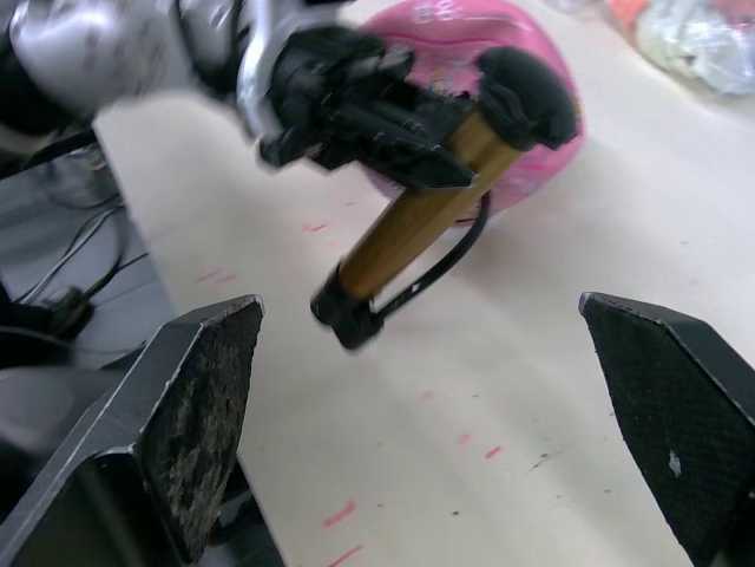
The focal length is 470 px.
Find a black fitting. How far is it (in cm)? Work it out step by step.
Pixel: (527, 105)
Opposite edges: (526, 52), (529, 149)
Apparent size = √((529 − 526)² + (149 − 52)²) = 97 px
Physical size ≈ 3.5 cm
Depth = focal length × physical size ÷ apparent size = 470 × 3.5 ÷ 97 = 17.0 cm
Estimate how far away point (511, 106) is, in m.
0.166
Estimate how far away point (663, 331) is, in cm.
7.5
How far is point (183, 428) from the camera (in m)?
0.065
